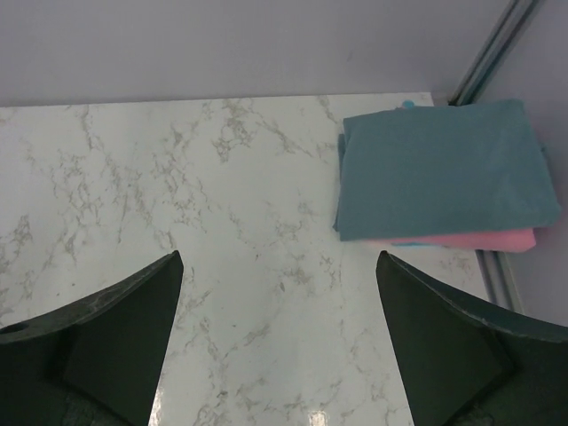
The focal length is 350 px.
### Can you tell how far the pink shirt at (461,240) is from the camera (inches)?
About 17.7 in

### Where along the depth axis is the point at (300,44), counting from the camera (inches)?
About 20.8 in

### Find the distance between the folded blue-grey shirt at (444,169) and the camera. I need it in inches.
About 17.6 in

### How far off is the point at (373,67) from whoever took this picture (inches)?
About 22.4 in

### depth from camera for the point at (445,19)
I need it in inches.
About 19.5 in

